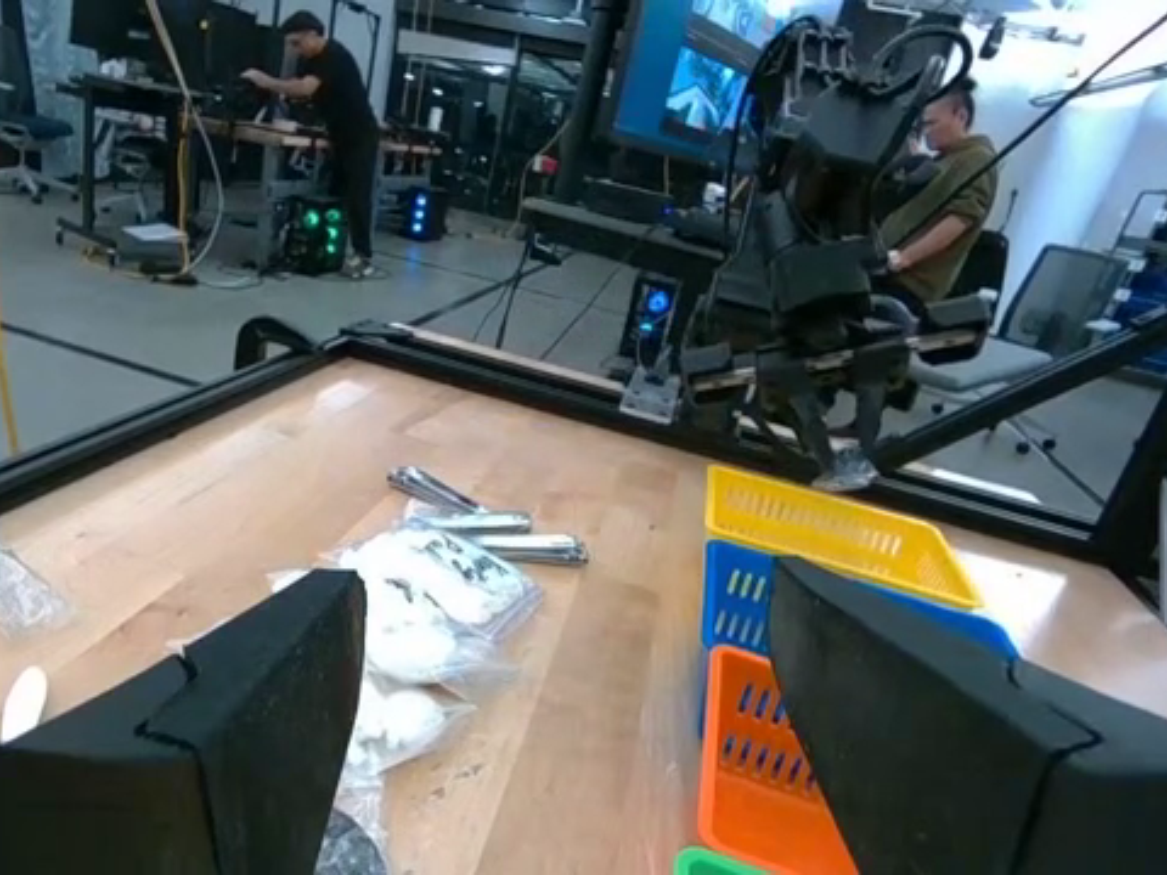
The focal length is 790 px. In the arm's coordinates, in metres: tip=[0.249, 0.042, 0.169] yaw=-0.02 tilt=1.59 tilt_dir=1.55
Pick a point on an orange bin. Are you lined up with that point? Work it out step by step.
Orange bin: pixel (767, 825)
Spot straight below the gripper: below the image
Error right in the image ≈ 0.142 m
Error up in the image ≈ 0.161 m
Image right, in the arm's axes = (cos(yaw), sin(yaw)) = (cos(-0.02), sin(-0.02)) = (1.000, -0.020)
Image up, in the arm's axes = (-sin(yaw), cos(yaw)) = (0.020, 1.000)
Move = error right × image right + error up × image up = 0.142 × (1.000, -0.020) + 0.161 × (0.020, 1.000) = (0.145, 0.158) m
Goal = tip + move = (0.249, 0.042) + (0.145, 0.158) = (0.394, 0.200) m
Distance to move = √(0.145² + 0.158²) = 0.214 m
Lined up (within 0.02 m)? 0.214 ≥ 0.02, so no
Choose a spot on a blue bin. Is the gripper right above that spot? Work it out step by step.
Blue bin: pixel (735, 611)
Spot straight below the gripper: below the image
Error right in the image ≈ 0.153 m
Error up in the image ≈ 0.280 m
Image right, in the arm's axes = (cos(yaw), sin(yaw)) = (cos(-0.02), sin(-0.02)) = (1.000, -0.020)
Image up, in the arm's axes = (-sin(yaw), cos(yaw)) = (0.020, 1.000)
Move = error right × image right + error up × image up = 0.153 × (1.000, -0.020) + 0.280 × (0.020, 1.000) = (0.159, 0.277) m
Goal = tip + move = (0.249, 0.042) + (0.159, 0.277) = (0.408, 0.319) m
Distance to move = √(0.159² + 0.277²) = 0.319 m
Lined up (within 0.02 m)? 0.319 ≥ 0.02, so no
